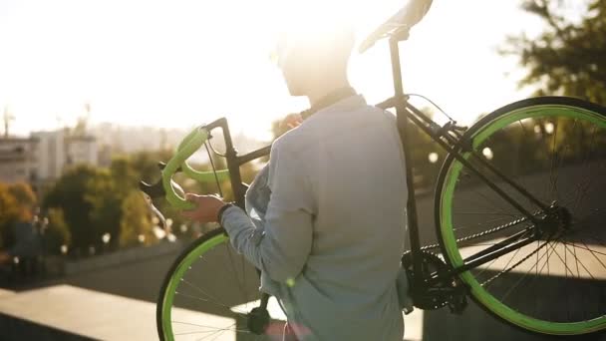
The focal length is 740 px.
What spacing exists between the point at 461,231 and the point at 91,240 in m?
60.0

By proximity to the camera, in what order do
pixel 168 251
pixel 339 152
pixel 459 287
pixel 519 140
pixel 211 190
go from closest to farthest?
1. pixel 339 152
2. pixel 459 287
3. pixel 519 140
4. pixel 168 251
5. pixel 211 190

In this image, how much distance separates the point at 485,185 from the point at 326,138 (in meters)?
1.01

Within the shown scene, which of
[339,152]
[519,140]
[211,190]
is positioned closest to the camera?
[339,152]

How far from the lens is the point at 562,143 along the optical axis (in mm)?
2896

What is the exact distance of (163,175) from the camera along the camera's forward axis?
2.88m

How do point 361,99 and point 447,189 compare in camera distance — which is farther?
point 447,189

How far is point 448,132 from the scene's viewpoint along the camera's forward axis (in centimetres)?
266

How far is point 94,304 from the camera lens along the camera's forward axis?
5.54 m

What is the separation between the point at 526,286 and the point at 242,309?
1.20 meters

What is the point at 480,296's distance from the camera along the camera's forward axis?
8.97 feet

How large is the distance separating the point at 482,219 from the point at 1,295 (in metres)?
5.10

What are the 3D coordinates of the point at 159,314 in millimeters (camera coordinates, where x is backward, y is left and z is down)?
(-3105, 599, 603)

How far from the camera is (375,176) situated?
6.80 feet

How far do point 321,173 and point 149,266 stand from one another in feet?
93.2

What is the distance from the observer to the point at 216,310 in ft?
11.3

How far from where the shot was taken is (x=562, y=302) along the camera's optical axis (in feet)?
9.70

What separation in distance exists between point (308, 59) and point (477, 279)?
1411 millimetres

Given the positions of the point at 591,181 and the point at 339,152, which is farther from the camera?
the point at 591,181

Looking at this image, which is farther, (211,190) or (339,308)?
(211,190)

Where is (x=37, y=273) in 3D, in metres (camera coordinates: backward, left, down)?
(-28.11, 10.07, 3.91)

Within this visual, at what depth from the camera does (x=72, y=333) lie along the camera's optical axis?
4.64 m

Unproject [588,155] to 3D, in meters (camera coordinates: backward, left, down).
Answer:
(-2.82, -1.09, -0.06)
